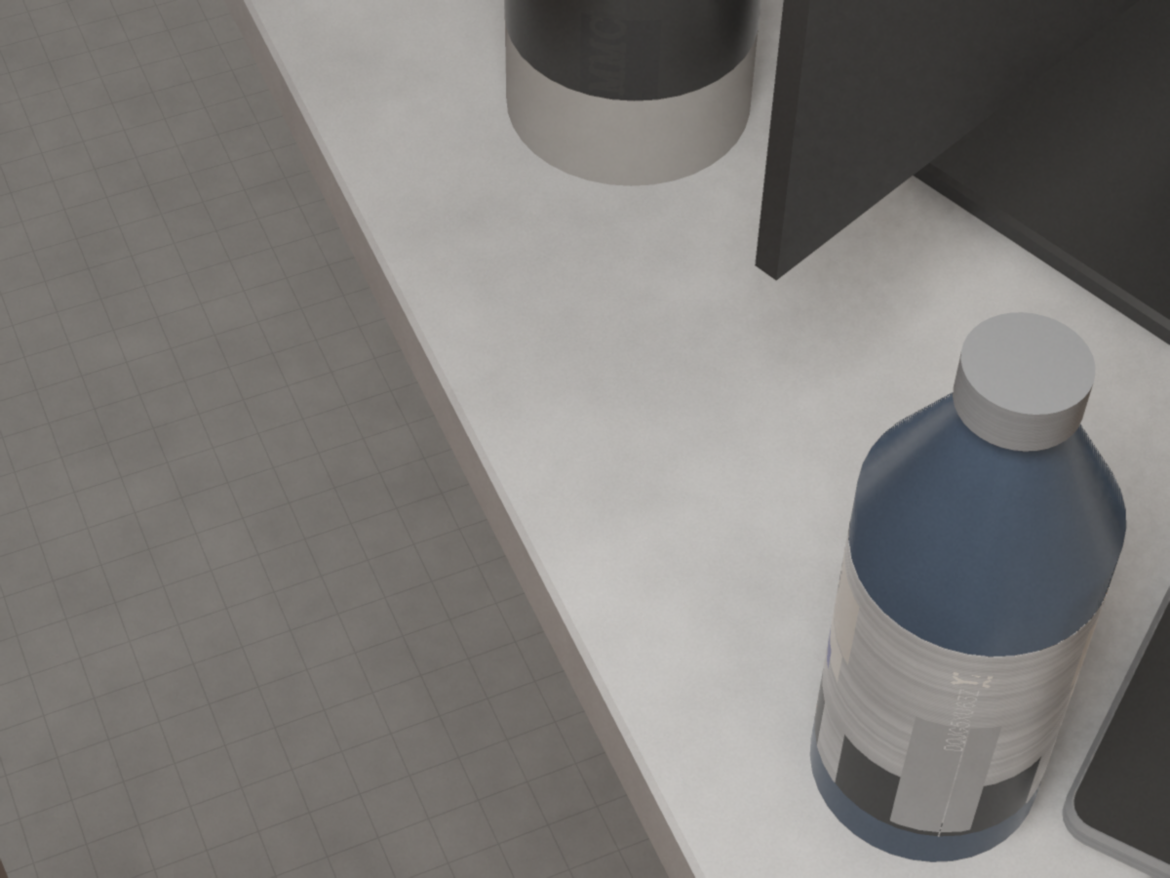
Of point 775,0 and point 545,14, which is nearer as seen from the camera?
point 545,14

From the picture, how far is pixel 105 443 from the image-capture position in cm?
163.6

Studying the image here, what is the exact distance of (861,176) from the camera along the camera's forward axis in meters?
0.615

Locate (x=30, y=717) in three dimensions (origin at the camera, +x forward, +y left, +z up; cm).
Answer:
(149.1, 37.0, -18.6)

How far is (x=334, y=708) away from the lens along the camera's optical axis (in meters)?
1.498

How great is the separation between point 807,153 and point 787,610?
151 millimetres

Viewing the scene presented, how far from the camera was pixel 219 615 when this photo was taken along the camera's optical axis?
1.544 m

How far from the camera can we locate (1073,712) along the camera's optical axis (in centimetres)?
64.6

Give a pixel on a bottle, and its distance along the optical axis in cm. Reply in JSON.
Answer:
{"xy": [967, 599], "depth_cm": 52.0}

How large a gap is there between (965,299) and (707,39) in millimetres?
122

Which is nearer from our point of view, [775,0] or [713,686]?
[713,686]

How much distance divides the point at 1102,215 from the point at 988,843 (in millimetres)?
244

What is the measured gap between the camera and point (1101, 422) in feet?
2.340

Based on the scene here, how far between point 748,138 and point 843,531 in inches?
6.83

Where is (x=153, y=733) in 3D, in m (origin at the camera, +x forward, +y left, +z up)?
(1.484, 0.287, -0.196)

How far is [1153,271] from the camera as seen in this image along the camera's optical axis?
741 millimetres

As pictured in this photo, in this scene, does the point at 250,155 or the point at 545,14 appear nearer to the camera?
the point at 545,14

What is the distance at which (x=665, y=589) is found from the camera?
0.671 m
